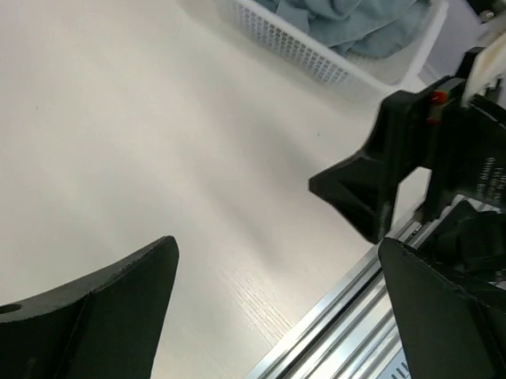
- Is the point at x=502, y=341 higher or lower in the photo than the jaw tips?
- lower
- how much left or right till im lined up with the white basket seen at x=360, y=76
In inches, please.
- 4.0 in right
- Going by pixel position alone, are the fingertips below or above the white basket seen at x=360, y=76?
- below
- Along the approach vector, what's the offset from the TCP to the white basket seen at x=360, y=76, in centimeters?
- 35.9 cm
